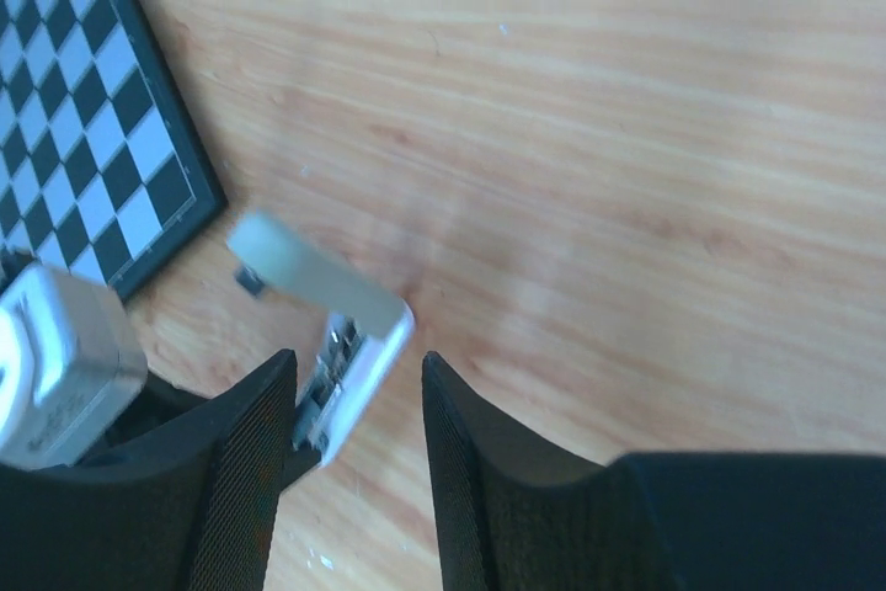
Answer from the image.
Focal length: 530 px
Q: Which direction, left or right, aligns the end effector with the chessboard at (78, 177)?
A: left
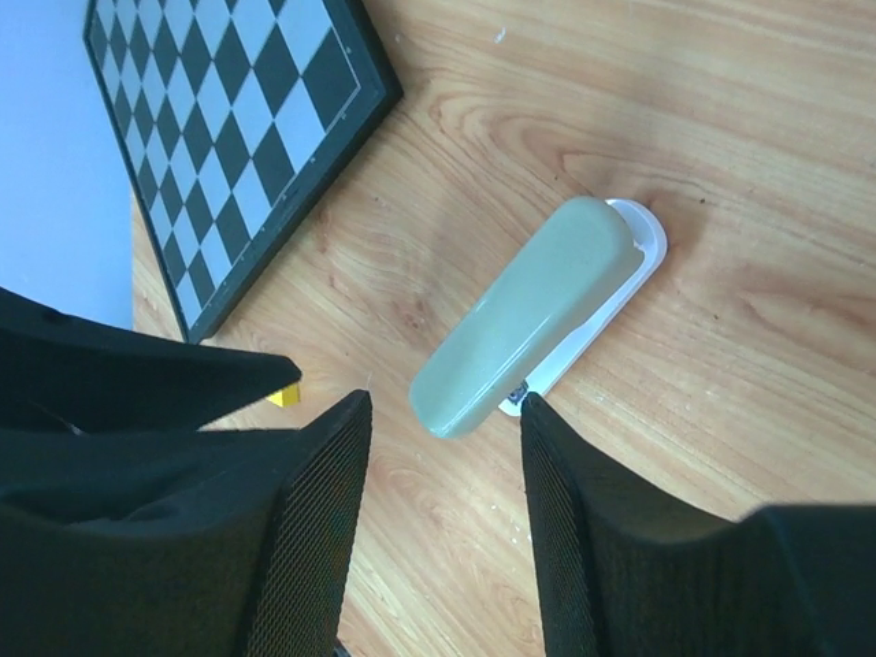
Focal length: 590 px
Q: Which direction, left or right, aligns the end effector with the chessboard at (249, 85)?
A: left
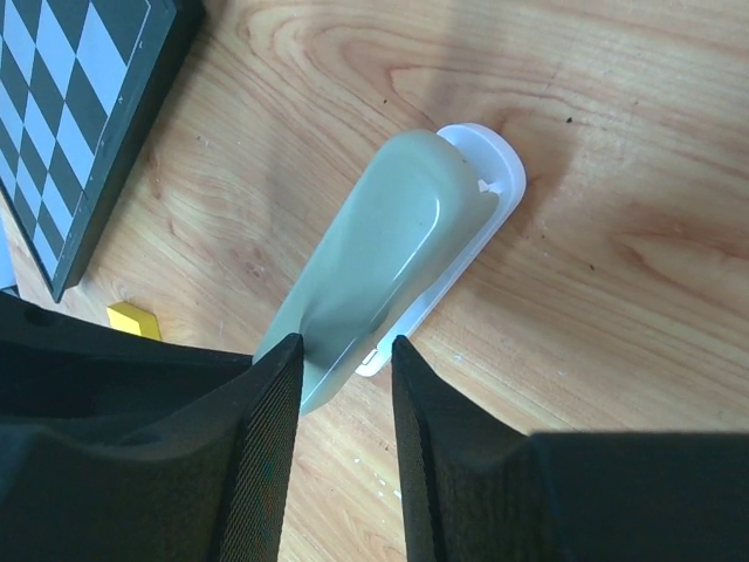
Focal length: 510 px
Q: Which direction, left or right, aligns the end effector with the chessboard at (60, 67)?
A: left
